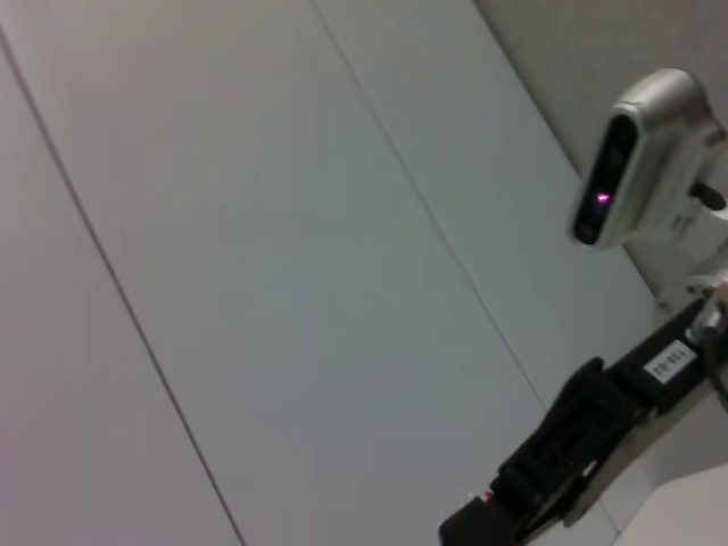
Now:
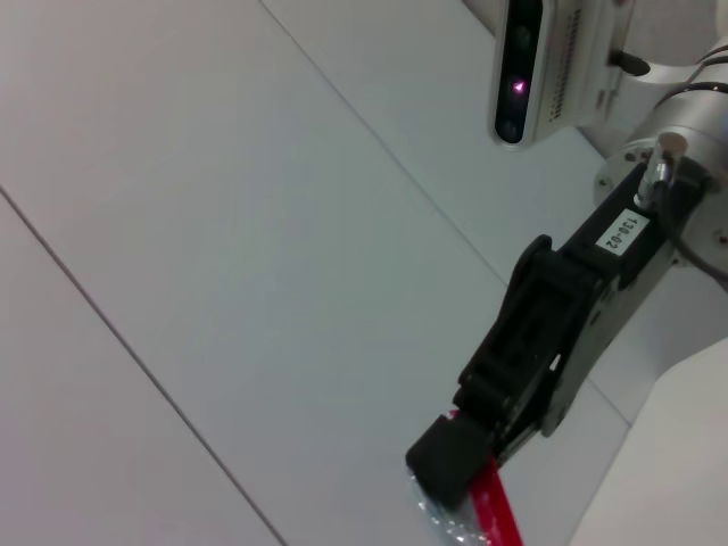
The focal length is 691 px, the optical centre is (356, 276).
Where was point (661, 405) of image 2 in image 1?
[654, 519]
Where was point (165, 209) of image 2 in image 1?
[214, 231]
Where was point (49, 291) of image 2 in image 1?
[92, 288]
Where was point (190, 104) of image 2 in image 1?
[256, 136]
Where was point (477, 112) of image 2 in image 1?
[521, 196]
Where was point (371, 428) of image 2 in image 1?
[370, 484]
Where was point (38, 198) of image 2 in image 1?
[99, 197]
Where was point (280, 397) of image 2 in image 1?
[288, 435]
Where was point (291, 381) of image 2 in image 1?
[302, 422]
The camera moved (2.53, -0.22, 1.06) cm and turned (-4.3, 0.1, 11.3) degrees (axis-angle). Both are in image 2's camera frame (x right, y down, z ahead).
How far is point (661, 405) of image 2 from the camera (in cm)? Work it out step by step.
Same point in image 1: (654, 519)
Lens distortion: small
Corrected for the turn = (654, 519) rotated by (4.3, -0.1, -11.3) degrees = (683, 401)
Shift in x = 683 − 661 = 22 px
Pixels from centre = 683 − 356 = 327 px
Depth = (focal length × move right − pixels from centre × move ahead) / shift = (691 × 2.53 − 327 × 1.06) / 22 = (1748.23 − 346.62) / 22 = 1401.61 / 22 = 63.7 cm
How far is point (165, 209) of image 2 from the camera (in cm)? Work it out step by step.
Same point in image 1: (214, 231)
Lens distortion: small
Corrected for the turn = (214, 231) rotated by (4.3, -0.1, -11.3) degrees = (201, 208)
Shift in x = 201 − 165 = 36 px
Pixels from centre = 201 − 356 = -155 px
Depth = (focal length × move right − pixels from centre × move ahead) / shift = (691 × 2.53 − (-155) × 1.06) / 36 = (1748.23 − (-164.3)) / 36 = 1912.53 / 36 = 53.1 cm
